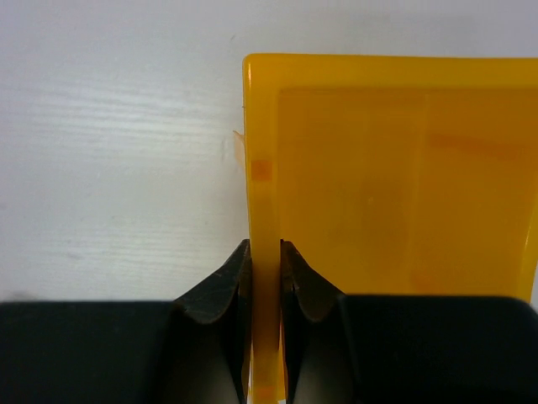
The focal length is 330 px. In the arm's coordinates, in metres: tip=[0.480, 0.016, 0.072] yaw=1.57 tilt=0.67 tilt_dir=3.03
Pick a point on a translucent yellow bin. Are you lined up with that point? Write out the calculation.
Translucent yellow bin: pixel (394, 186)
Where the gripper would land if it went straight down: (266, 247)
Error right in the picture ≈ 0.087 m
Error up in the picture ≈ 0.017 m
Picture right, in the arm's axes = (cos(yaw), sin(yaw)) = (cos(1.57), sin(1.57)) = (0.001, 1.000)
Picture up, in the arm's axes = (-sin(yaw), cos(yaw)) = (-1.000, 0.001)
Move = error right · picture right + error up · picture up = 0.087 · (0.001, 1.000) + 0.017 · (-1.000, 0.001) = (-0.017, 0.087) m
New position = tip + move = (0.480, 0.016) + (-0.017, 0.087) = (0.463, 0.103) m
Distance to move = √((-0.017)² + 0.087²) = 0.089 m
Lined up (within 0.02 m)? 0.089 ≥ 0.02, so no
